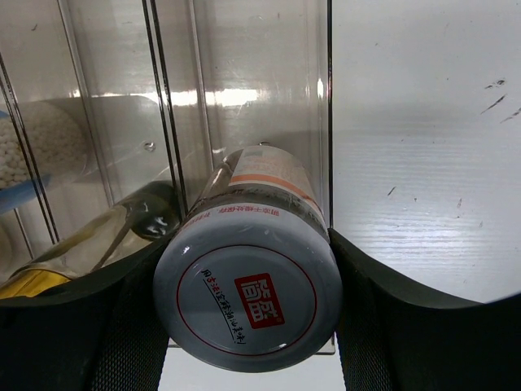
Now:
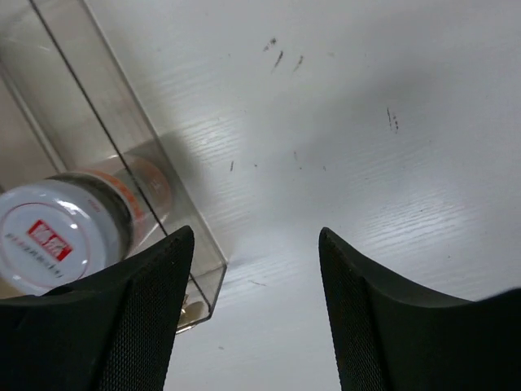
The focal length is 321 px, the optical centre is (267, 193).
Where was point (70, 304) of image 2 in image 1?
on the gripper
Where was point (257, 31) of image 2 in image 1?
[490, 65]
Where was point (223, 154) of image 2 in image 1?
[388, 176]
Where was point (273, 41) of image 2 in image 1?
[501, 81]
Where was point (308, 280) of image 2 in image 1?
hidden
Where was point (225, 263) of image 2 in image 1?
hidden
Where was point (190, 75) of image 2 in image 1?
[395, 84]
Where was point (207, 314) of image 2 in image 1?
hidden
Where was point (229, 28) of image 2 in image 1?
[462, 51]
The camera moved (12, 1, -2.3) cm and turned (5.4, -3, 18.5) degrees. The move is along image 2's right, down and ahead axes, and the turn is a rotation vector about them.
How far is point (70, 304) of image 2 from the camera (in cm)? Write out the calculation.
Same point in image 1: it moves with the camera, so can't triangulate
Estimated depth ≈ 6.0 cm
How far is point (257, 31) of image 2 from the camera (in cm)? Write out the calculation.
Same point in image 1: (490, 65)
Lens distortion: small
Without the rotation = (490, 65) rotated by (-5.4, 3, -18.5) degrees = (458, 30)
Disparity in x = 458 - 257 = 201 px
Pixels from centre = 458 - 267 = 191 px
Depth = (focal length · move right - pixels from centre · move ahead) / disparity = (321 · 12 - 191 · (-2.3)) / 201 = (3852 - (-439.3)) / 201 = 4291.3 / 201 = 21.3 cm
